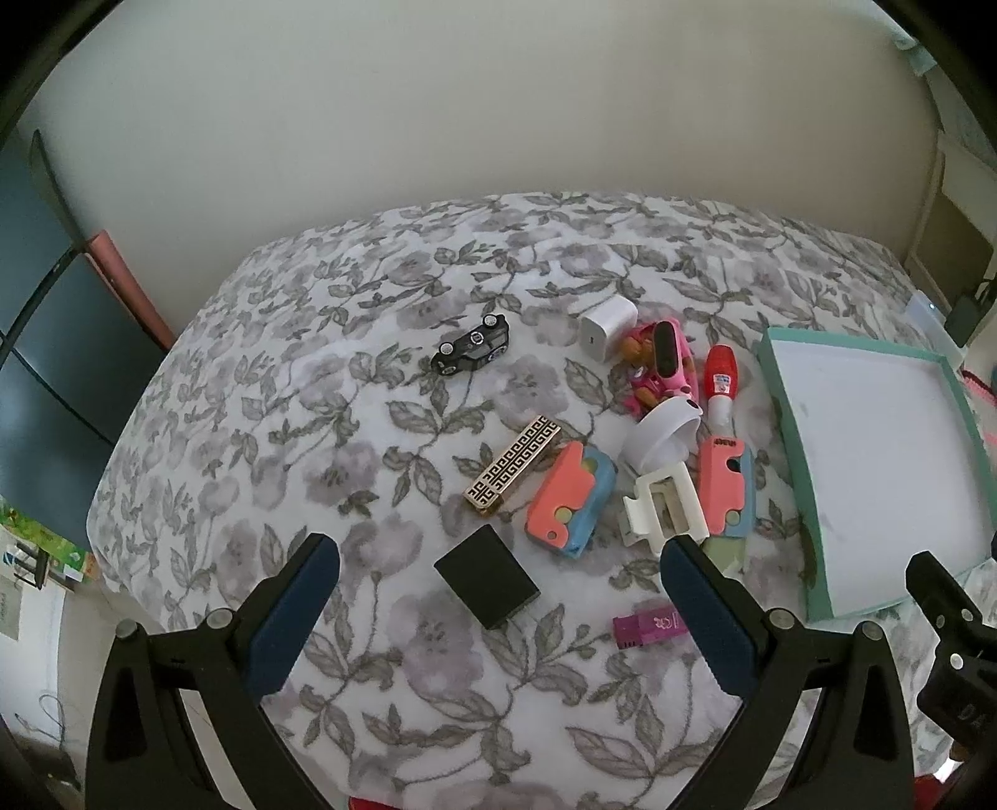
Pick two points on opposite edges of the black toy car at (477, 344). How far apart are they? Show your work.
Physical span ≈ 7.1 cm
Edge pixels: (436, 372), (508, 325)
Span in pixels = sqrt((508 - 436)^2 + (372 - 325)^2) = 86 px
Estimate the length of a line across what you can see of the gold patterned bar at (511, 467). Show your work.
Physical span ≈ 8.1 cm
Edge pixels: (474, 507), (555, 422)
Span in pixels = sqrt((555 - 474)^2 + (507 - 422)^2) = 117 px
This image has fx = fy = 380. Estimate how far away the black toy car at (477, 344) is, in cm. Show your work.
Distance from the camera = focal length * physical span / span in pixels = 380 * 7.1 / 86 = 31.4 cm
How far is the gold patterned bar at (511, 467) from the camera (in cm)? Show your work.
Distance from the camera = focal length * physical span / span in pixels = 380 * 8.1 / 117 = 26.3 cm
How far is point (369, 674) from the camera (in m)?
0.206
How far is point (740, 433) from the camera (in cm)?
24.6
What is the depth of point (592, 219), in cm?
42.9
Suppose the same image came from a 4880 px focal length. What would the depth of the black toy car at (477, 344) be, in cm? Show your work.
Distance from the camera = focal length * physical span / span in pixels = 4880 * 7.1 / 86 = 402.9 cm
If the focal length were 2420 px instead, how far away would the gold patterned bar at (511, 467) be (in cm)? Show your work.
Distance from the camera = focal length * physical span / span in pixels = 2420 * 8.1 / 117 = 167.5 cm
